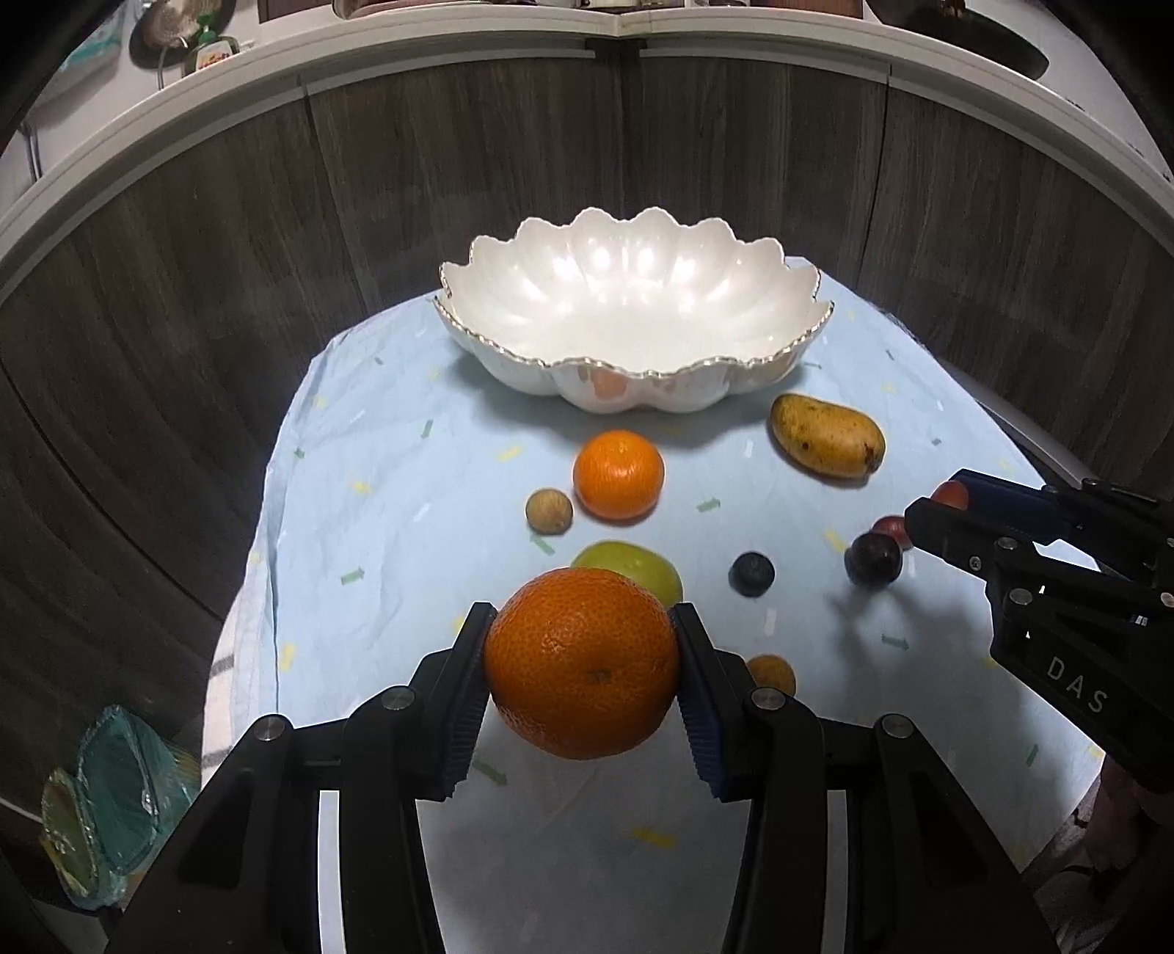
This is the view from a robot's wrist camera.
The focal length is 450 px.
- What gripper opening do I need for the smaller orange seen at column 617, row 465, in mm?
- 44 millimetres.
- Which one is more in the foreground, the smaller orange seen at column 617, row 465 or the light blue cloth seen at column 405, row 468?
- The smaller orange.
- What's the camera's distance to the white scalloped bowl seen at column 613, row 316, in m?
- 0.350 metres.
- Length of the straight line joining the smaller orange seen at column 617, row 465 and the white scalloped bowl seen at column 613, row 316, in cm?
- 19.3 centimetres.
